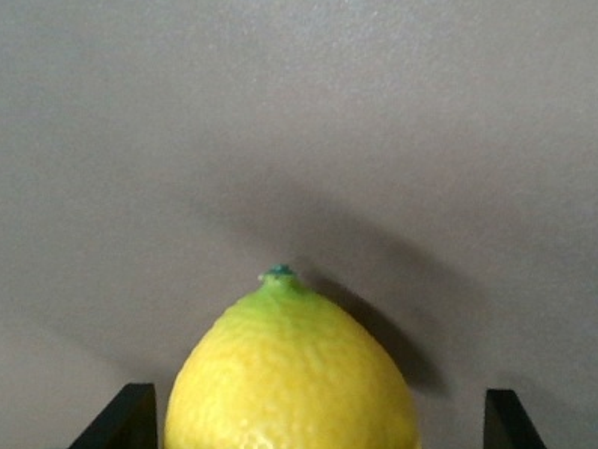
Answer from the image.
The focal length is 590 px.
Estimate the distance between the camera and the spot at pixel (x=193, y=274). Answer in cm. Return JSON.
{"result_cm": 17.2}
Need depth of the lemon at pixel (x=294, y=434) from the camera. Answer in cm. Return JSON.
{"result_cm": 12.2}
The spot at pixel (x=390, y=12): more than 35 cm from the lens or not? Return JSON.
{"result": false}
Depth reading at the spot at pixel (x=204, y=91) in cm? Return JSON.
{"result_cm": 16.1}
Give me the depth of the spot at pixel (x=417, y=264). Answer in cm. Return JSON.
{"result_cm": 15.8}
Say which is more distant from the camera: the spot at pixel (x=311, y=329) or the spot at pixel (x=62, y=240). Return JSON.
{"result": "spot at pixel (x=62, y=240)"}
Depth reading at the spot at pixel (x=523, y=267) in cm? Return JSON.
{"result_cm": 15.3}
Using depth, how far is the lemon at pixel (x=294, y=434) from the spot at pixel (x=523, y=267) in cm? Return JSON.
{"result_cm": 7.5}
